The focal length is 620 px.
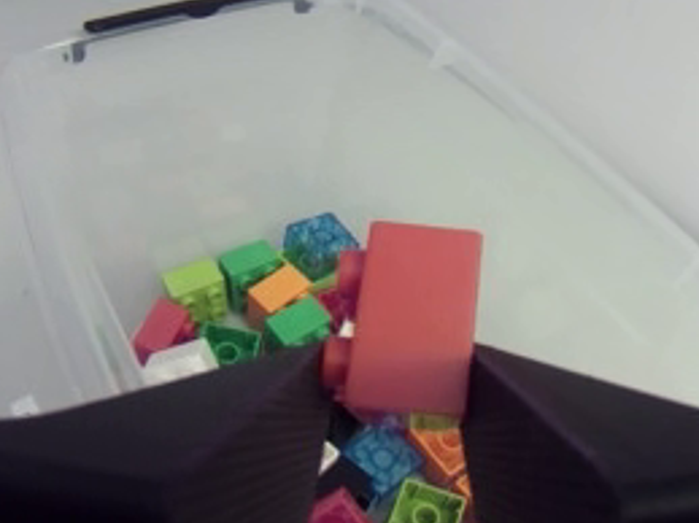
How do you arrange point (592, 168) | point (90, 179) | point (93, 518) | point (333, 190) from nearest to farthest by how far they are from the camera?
point (93, 518) < point (592, 168) < point (90, 179) < point (333, 190)

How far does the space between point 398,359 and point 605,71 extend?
1.467ft

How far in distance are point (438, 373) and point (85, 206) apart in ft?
0.720

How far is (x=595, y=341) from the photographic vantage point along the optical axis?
0.223m

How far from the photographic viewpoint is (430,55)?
0.828 ft

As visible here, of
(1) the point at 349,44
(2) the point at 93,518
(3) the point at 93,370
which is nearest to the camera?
(2) the point at 93,518

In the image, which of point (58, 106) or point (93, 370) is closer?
point (93, 370)

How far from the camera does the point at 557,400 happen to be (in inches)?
2.64

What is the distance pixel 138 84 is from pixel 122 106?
1.2 centimetres

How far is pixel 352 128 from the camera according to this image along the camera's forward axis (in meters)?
0.295

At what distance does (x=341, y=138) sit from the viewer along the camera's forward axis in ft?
1.004

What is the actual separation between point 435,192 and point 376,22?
0.088 m

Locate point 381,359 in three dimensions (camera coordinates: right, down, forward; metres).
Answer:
(0.005, 0.016, 0.098)

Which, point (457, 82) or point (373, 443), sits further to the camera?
point (373, 443)

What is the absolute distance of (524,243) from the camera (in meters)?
0.233

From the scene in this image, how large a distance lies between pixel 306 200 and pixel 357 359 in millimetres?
255

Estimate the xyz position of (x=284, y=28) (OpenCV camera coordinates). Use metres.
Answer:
(-0.031, -0.107, 0.270)

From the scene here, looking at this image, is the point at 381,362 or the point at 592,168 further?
the point at 592,168

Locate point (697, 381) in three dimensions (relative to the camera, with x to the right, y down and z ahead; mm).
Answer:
(123, 46, 192)

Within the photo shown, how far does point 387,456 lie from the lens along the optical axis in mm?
291

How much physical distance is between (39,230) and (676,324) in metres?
0.210

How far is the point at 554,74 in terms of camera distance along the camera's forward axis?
19.63 inches

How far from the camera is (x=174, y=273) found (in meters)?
0.333
